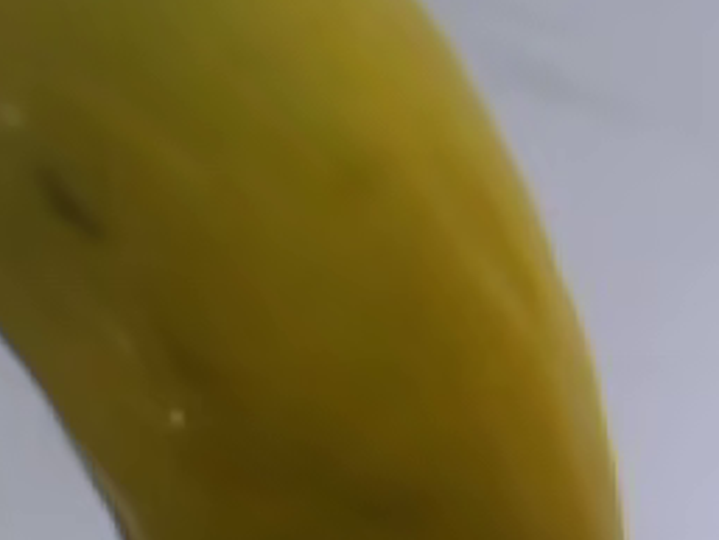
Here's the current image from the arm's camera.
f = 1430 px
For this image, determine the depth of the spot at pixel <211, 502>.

Approximately 0.091 m

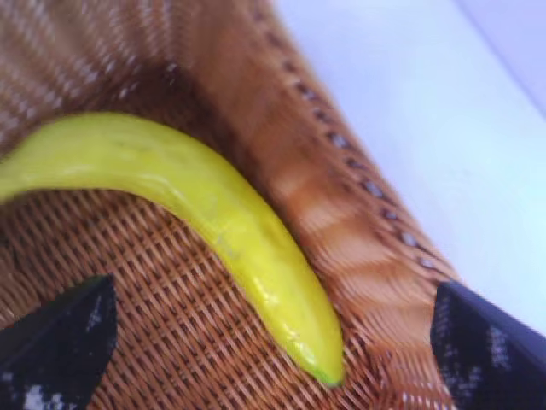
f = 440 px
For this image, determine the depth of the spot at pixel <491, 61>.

Approximately 0.345 m

